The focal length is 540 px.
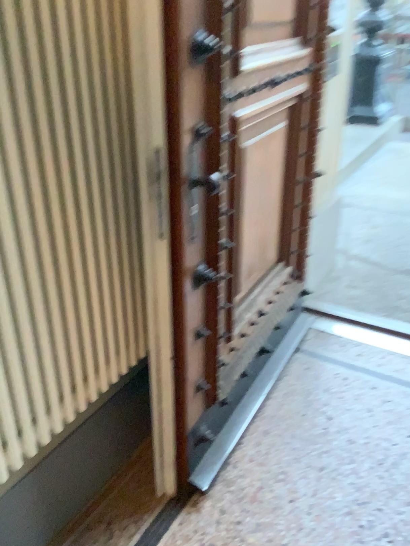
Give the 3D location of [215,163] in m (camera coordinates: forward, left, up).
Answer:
(1.45, -0.03, 0.30)

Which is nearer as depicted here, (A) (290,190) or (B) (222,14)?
(B) (222,14)

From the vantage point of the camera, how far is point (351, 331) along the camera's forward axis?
2669mm

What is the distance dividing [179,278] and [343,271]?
2113 millimetres

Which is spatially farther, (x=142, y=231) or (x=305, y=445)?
(x=305, y=445)

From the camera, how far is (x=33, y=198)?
1.15m

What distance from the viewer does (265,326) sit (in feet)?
7.60

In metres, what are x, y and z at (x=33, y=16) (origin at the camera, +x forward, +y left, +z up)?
(1.05, 0.34, 0.50)

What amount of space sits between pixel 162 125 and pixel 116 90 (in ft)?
0.41

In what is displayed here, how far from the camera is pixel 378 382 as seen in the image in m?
2.30

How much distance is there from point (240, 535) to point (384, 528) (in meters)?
0.44

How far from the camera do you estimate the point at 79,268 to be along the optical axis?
1369 mm

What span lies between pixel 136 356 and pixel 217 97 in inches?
35.0

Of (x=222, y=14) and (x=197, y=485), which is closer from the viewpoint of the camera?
(x=222, y=14)

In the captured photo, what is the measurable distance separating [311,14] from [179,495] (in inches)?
79.7

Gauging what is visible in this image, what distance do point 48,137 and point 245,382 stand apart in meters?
1.32

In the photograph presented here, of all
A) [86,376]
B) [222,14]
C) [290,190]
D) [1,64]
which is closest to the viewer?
[1,64]

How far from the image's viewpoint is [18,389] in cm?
126

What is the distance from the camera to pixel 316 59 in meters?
2.57

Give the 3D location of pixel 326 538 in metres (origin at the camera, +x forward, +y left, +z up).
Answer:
(1.62, -0.36, -0.80)

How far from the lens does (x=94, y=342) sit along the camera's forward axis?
4.94 ft

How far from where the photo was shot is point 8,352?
118cm

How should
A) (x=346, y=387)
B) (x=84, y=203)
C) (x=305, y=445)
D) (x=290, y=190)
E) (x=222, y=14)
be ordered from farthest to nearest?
(x=290, y=190)
(x=346, y=387)
(x=305, y=445)
(x=84, y=203)
(x=222, y=14)
